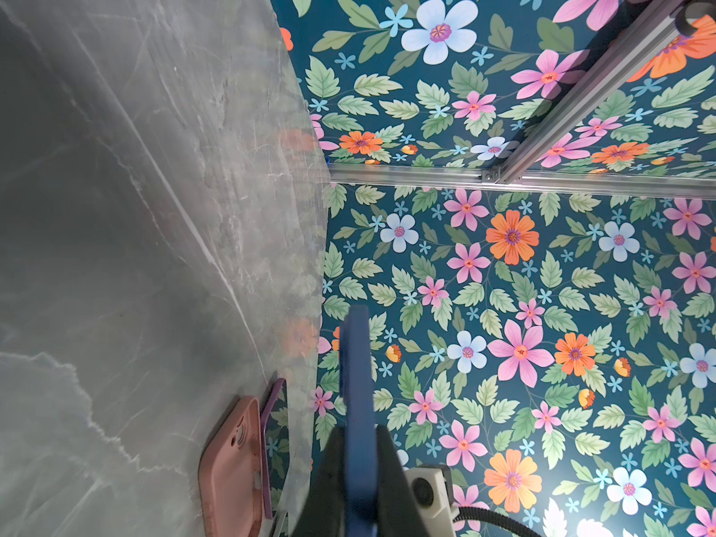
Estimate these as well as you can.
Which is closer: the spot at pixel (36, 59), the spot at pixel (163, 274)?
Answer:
The spot at pixel (36, 59)
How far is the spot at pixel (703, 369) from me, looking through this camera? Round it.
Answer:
64cm
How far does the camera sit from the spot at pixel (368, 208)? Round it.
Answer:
72cm
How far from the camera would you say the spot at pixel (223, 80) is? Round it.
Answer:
21cm
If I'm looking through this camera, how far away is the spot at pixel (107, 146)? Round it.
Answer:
12cm
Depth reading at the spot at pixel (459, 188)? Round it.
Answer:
71cm
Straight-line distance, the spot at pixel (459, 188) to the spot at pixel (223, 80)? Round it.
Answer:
60cm
